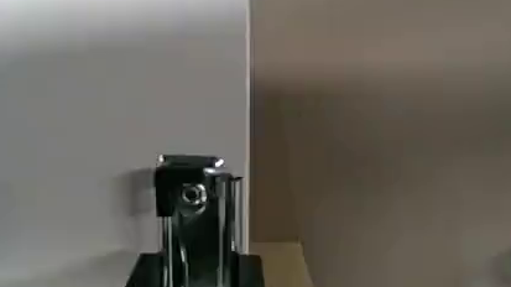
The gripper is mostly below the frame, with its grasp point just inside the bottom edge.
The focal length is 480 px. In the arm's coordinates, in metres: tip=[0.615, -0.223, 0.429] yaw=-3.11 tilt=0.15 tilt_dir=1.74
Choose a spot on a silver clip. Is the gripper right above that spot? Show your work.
Silver clip: at (193, 248)
Where the gripper would land: (201, 280)
Offset right in the image ≈ -0.001 m
Offset up in the image ≈ 0.016 m
Image right, in the arm's axes = (cos(yaw), sin(yaw)) = (cos(-3.11), sin(-3.11)) = (-1.000, -0.032)
Image up, in the arm's axes = (-sin(yaw), cos(yaw)) = (0.032, -1.000)
Move = offset right × image right + offset up × image up = -0.001 × (-1.000, -0.032) + 0.016 × (0.032, -1.000) = (0.002, -0.016) m
New position = tip + move = (0.615, -0.223) + (0.002, -0.016) = (0.617, -0.239) m
Distance to move = √(0.002² + (-0.016)²) = 0.016 m
Lined up (within 0.02 m)? 0.016 < 0.02, so yes
